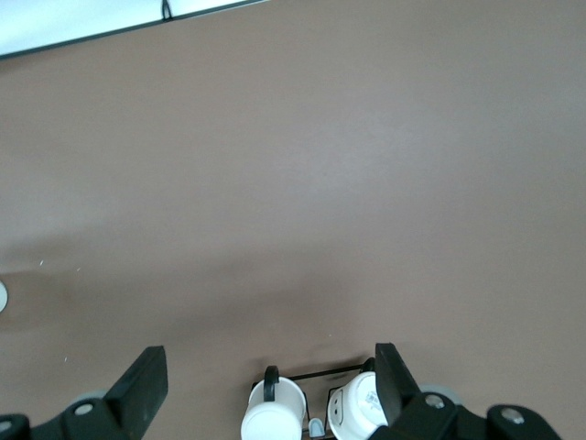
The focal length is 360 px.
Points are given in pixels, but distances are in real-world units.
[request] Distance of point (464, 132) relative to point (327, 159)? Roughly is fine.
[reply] 239 mm
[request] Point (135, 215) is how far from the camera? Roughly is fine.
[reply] 634 mm
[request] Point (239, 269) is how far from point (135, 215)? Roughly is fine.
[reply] 211 mm
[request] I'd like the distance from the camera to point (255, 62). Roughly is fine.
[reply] 608 mm
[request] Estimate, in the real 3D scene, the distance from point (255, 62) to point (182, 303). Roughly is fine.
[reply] 446 mm
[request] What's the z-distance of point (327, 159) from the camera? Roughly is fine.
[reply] 615 mm
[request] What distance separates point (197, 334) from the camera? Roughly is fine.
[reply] 647 mm
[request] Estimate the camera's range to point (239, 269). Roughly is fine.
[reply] 635 mm
